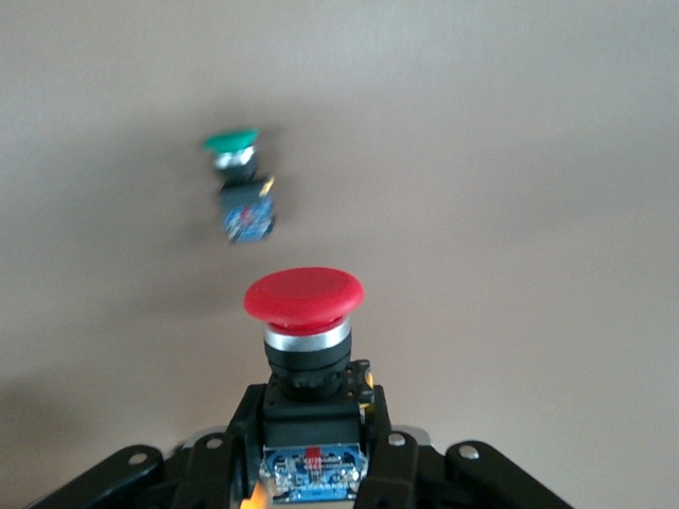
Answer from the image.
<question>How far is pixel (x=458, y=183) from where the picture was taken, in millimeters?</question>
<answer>Its depth is about 342 millimeters.</answer>
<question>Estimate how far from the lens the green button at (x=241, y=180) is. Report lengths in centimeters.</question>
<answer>Around 30.5 centimeters.</answer>
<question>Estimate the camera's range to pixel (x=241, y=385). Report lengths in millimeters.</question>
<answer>Roughly 403 millimeters from the viewpoint.</answer>
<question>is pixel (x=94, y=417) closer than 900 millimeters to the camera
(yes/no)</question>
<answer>yes</answer>
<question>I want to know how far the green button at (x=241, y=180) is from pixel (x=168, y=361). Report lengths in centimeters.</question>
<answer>Approximately 19.6 centimeters.</answer>
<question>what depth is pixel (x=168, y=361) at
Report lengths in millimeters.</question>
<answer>The camera is 385 millimeters from pixel (x=168, y=361).</answer>
